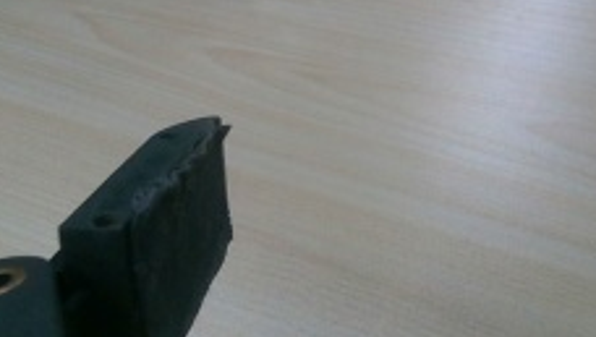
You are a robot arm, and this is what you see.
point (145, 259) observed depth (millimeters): 70
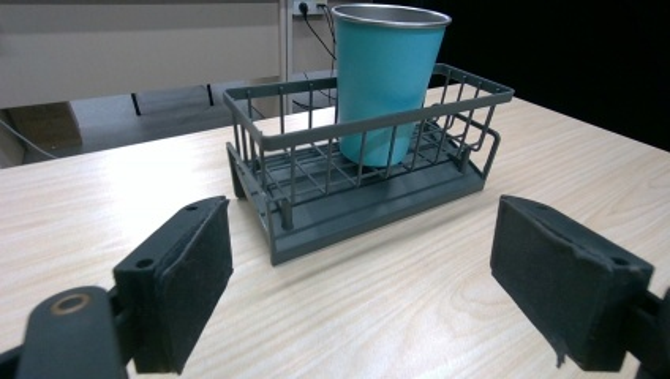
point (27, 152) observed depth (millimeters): 1584
